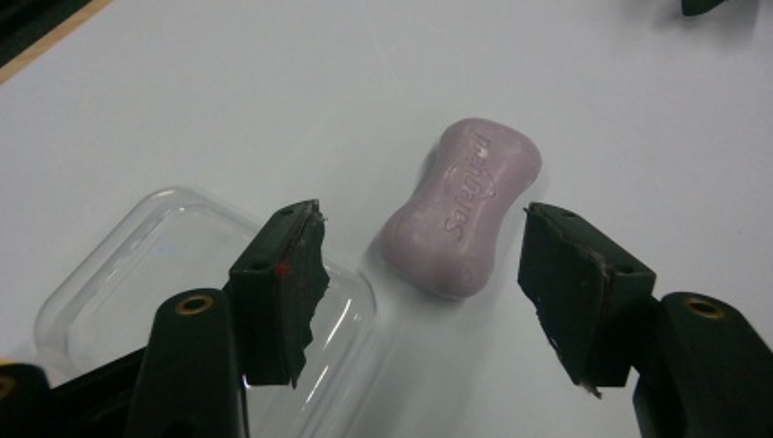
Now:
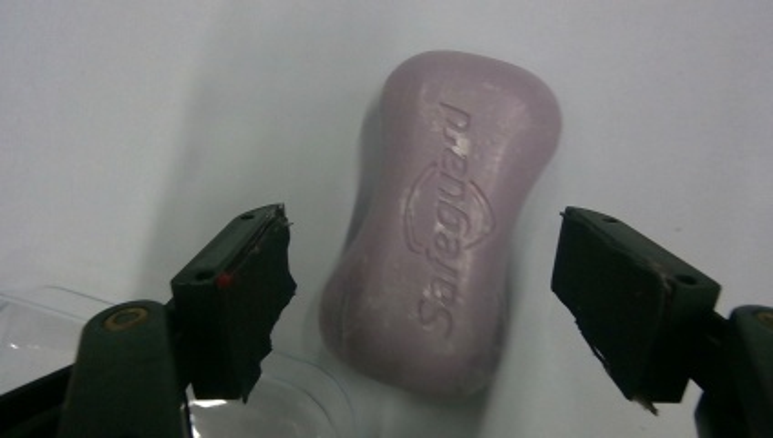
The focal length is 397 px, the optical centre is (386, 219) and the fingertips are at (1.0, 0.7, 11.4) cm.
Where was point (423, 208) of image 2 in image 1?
[457, 177]
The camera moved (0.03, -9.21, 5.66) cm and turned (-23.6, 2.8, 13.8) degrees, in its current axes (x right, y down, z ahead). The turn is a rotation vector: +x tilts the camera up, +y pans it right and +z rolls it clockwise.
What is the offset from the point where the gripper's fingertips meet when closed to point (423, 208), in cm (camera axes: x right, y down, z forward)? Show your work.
Same point in image 1: (457, 177)
Lens distortion: small
With the camera's turn undone = (457, 177) rotated by (23.6, -2.8, -13.8) degrees = (411, -21)
Shift in y = -21 - 208 = -229 px
Pixels from centre = -21 - 219 = -240 px
Depth = (focal length * move down - pixels from centre * move ahead) / shift = (397 * (-9.21) - (-240) * 5.66) / (-229) = (-3656.37 - (-1358.4)) / (-229) = -2297.97 / (-229) = 10.0 cm
Right of the camera = (x - centre x) * depth / focal length = (423 - 386) * 10.0 / 397 = 0.9 cm
Down from the camera = (y - centre y) * depth / focal length = (208 - 219) * 10.0 / 397 = -0.3 cm
From the fingertips = (right, down, depth) - fingertips = (0.9, -0.3, 10.0) - (1.0, 0.7, 11.4) = (-0.1, -1.0, -1.4) cm
If I closed now, would that point be between the fingertips? maybe
